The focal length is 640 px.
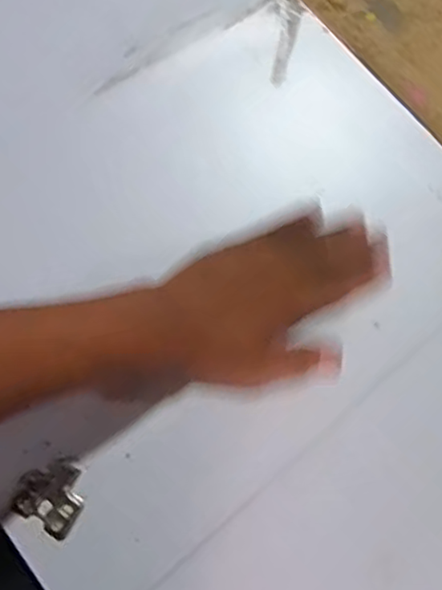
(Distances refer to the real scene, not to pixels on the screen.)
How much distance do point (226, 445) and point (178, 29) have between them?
36.4cm

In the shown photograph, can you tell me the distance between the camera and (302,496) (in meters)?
0.505

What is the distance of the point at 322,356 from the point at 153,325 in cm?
13.6

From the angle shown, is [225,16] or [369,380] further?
[225,16]

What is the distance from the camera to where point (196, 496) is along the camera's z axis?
1.708ft

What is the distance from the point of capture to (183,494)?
1.716 feet

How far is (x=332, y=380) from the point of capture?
511mm

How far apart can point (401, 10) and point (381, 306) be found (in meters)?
0.290

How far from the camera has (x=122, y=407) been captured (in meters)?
0.534

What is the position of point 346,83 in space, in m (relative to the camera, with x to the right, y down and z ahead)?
(0.111, -0.189, 0.548)

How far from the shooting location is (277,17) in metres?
0.565

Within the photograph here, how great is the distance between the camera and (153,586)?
1.691 ft

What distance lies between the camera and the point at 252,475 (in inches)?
20.12

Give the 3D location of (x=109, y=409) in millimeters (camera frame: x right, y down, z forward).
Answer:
(-87, 89, 536)

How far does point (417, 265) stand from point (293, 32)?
0.785ft

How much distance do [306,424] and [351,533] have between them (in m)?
0.089

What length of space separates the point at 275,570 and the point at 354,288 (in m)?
0.220

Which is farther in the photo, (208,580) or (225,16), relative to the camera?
(225,16)

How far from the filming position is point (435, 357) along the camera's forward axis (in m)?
0.516

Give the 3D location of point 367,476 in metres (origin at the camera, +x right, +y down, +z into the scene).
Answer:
(0.116, 0.141, 0.512)
